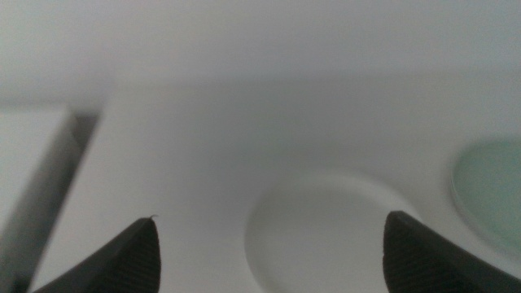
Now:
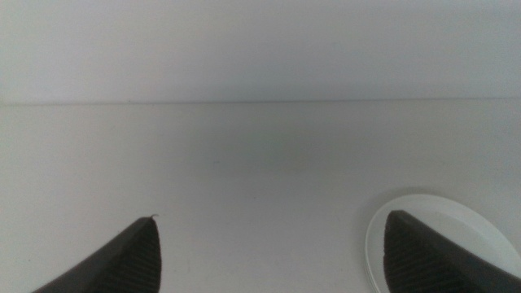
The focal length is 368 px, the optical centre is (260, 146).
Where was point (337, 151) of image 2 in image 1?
[420, 112]
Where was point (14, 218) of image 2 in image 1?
[129, 164]
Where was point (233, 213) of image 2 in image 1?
[318, 161]
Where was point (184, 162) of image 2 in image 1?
[270, 123]
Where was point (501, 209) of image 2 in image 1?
out of view
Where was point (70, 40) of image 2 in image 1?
[173, 21]
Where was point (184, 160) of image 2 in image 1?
[269, 122]
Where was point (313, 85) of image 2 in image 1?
[390, 56]
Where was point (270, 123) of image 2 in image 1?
[349, 92]
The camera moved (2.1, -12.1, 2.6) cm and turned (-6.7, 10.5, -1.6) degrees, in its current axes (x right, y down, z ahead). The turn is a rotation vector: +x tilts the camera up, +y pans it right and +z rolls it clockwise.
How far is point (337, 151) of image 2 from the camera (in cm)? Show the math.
In image 1: (420, 112)
Lens distortion: small
Without the rotation = (420, 112) rotated by (6.7, -10.5, 1.6) degrees = (348, 75)
Disparity in y = 75 - 151 = -76 px
Pixels from centre = 75 - 146 = -71 px
Depth = (focal length × move down - pixels from centre × move ahead) / disparity = (368 × (-12.1) - (-71) × 2.6) / (-76) = (-4452.8 - (-184.6)) / (-76) = -4268.2 / (-76) = 56.2 cm
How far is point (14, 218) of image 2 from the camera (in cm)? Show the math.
In image 1: (129, 164)
Lens distortion: small
Without the rotation = (129, 164) rotated by (6.7, -10.5, 1.6) degrees = (46, 115)
Disparity in y = 115 - 218 = -103 px
Pixels from centre = 115 - 146 = -31 px
Depth = (focal length × move down - pixels from centre × move ahead) / disparity = (368 × (-12.1) - (-31) × 2.6) / (-103) = (-4452.8 - (-80.6)) / (-103) = -4372.2 / (-103) = 42.4 cm
